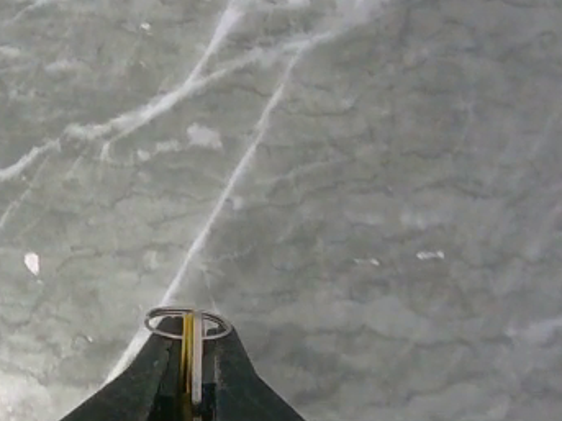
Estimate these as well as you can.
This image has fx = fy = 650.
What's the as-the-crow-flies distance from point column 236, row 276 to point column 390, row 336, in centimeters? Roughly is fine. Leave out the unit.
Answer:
4
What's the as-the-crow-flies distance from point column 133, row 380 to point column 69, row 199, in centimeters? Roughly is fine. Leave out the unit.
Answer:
7
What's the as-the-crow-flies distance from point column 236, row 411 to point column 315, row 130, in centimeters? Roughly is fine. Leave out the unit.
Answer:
9
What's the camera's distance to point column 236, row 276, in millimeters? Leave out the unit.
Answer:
167
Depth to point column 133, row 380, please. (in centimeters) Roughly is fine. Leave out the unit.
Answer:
10
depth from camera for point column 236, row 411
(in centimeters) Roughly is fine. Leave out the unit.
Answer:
9
